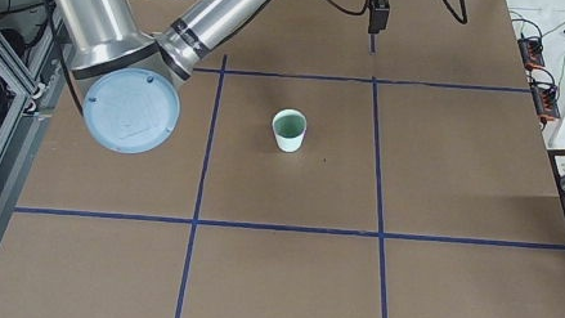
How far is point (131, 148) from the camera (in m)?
0.62
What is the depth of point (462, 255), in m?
0.98
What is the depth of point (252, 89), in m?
1.22
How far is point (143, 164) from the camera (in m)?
1.10
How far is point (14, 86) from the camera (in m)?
2.05
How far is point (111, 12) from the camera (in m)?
0.60
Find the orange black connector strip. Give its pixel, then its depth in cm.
(545, 97), 128.7 cm
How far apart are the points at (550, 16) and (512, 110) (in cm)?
50.6
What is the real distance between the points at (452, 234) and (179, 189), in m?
0.60
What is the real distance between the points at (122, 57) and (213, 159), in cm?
55.5
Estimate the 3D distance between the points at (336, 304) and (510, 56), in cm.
80.5
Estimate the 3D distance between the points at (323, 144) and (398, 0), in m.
0.54
